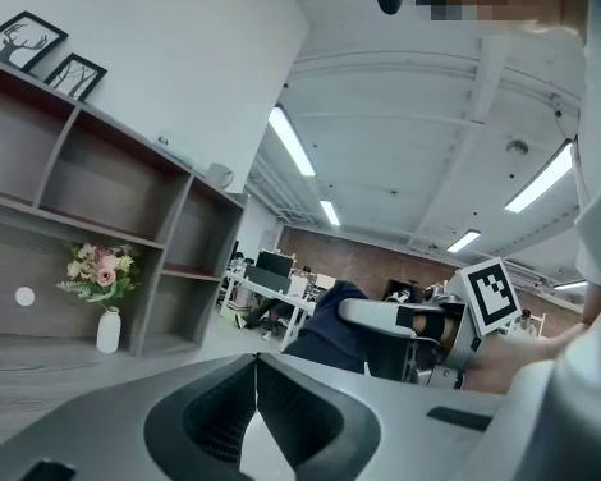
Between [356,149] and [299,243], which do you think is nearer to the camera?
[356,149]

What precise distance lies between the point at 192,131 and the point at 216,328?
2674 millimetres

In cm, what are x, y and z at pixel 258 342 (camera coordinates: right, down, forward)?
(-56.5, 149.2, 253.5)

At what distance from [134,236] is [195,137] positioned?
1.306 ft

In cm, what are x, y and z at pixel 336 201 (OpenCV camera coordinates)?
(81.1, -85.8, 429.3)

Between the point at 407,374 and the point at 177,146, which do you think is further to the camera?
the point at 177,146

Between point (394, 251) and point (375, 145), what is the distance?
3552 millimetres

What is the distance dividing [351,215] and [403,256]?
1899 mm

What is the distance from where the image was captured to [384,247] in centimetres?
517.1

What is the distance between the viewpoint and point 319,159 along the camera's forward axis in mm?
3003

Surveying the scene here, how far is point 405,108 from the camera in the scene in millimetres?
1692

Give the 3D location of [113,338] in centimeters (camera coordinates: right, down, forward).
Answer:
(-50.6, 27.1, 33.2)

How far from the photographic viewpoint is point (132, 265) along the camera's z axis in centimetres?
38.0

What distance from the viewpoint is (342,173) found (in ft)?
10.577

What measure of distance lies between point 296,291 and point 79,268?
2.728 metres

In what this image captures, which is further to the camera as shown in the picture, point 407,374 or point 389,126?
point 389,126

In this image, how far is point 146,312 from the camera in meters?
0.393

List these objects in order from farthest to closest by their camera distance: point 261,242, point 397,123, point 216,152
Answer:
1. point 261,242
2. point 397,123
3. point 216,152

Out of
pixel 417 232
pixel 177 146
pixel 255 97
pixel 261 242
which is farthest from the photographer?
pixel 261 242

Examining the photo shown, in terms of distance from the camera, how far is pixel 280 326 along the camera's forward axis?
3.426 meters

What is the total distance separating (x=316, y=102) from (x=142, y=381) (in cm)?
248.2

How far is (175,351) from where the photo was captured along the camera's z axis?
1.663ft

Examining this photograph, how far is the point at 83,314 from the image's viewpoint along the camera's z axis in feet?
0.966
